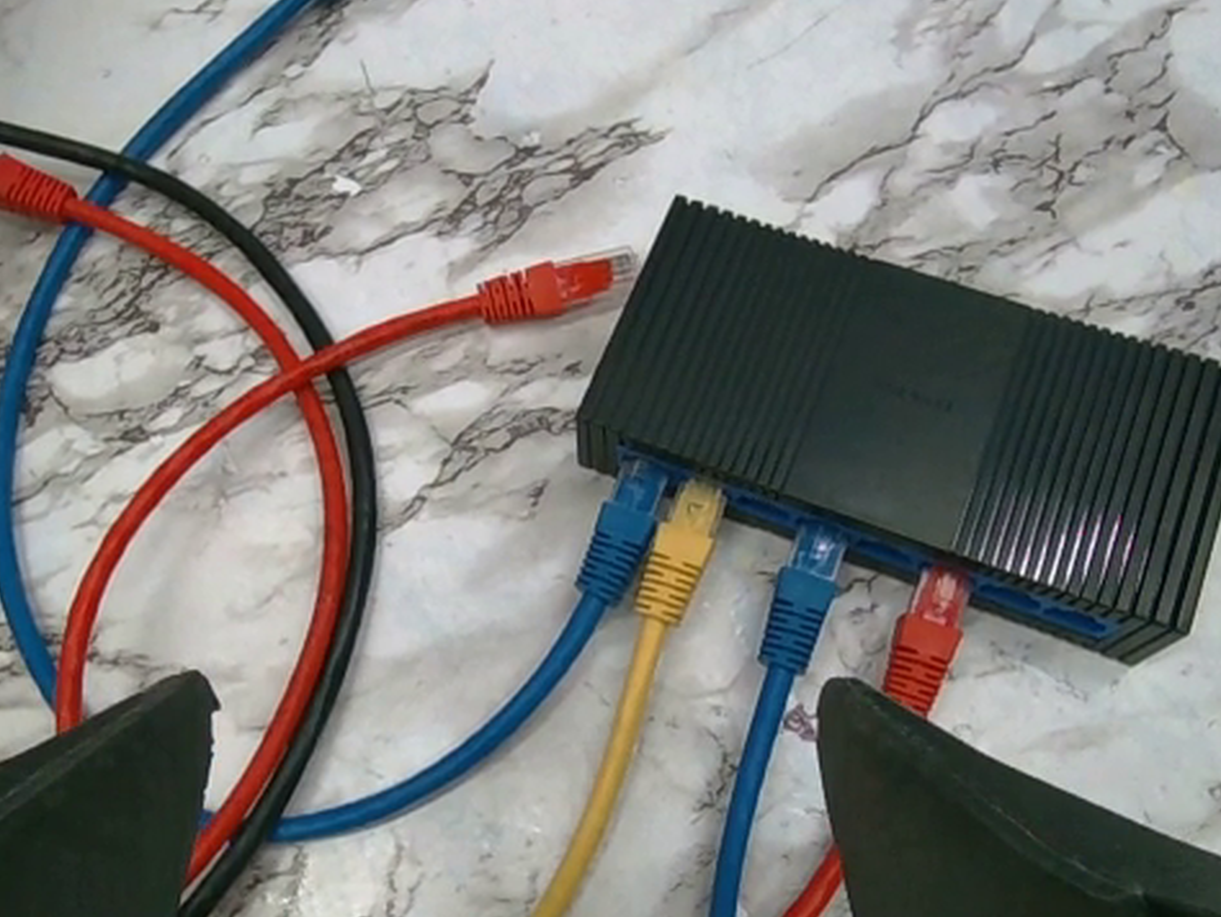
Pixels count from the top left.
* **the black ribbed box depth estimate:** 0.225 m
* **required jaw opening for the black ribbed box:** 0.067 m
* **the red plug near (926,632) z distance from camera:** 0.223 m
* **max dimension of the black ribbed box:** 0.138 m
